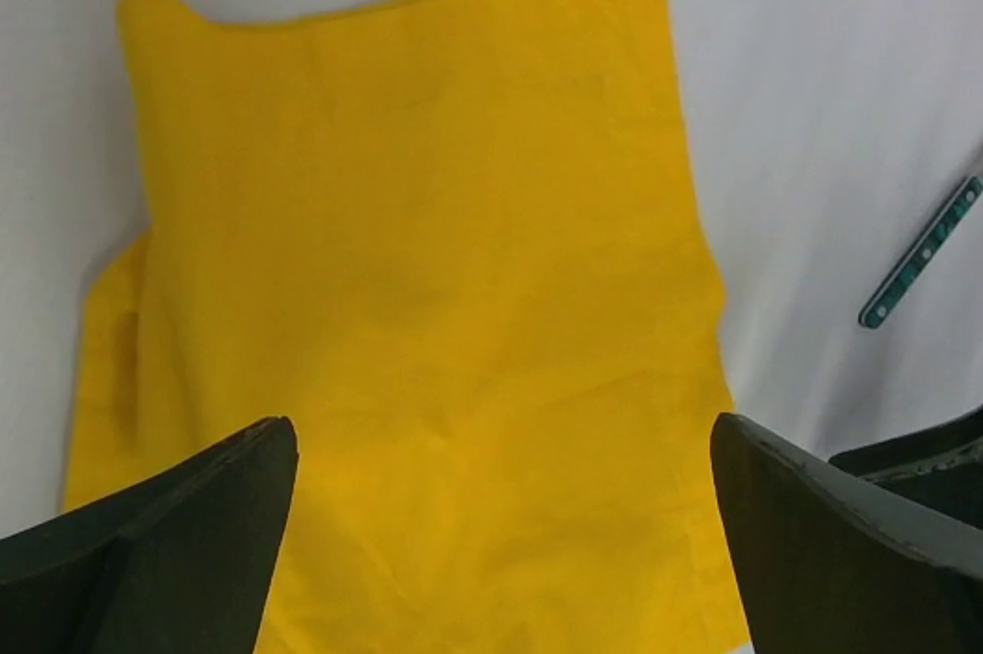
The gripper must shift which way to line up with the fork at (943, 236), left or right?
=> right
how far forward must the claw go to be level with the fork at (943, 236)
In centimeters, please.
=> 24.8
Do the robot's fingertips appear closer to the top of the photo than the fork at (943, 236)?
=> no
